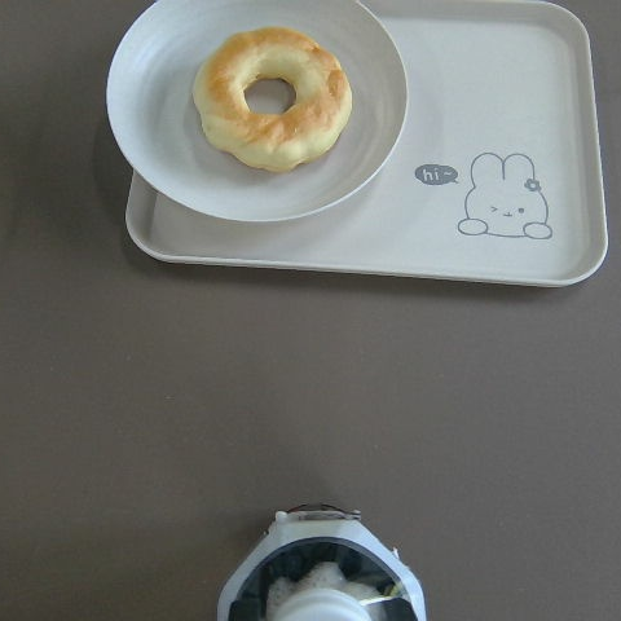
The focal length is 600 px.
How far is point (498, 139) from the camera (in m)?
0.414
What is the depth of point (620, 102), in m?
0.419
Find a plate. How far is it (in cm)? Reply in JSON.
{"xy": [162, 52], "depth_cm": 42.9}
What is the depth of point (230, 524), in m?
0.345
